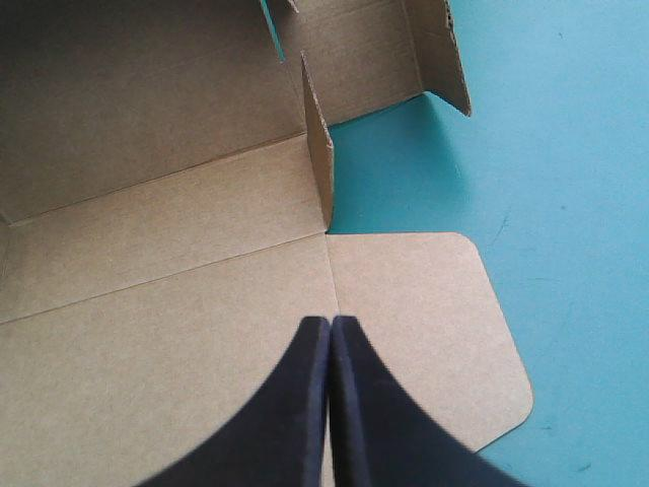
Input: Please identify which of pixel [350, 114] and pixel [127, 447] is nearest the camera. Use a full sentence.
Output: When pixel [350, 114] and pixel [127, 447] are compared by distance to the camera, the closer is pixel [127, 447].
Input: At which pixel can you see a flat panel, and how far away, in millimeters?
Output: [153, 275], 385 millimetres
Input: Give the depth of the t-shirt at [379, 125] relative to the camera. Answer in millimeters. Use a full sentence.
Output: I can't find the t-shirt in this picture.
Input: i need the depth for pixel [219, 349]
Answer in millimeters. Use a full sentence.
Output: Along the camera's viewing axis, pixel [219, 349] is 337 millimetres out.
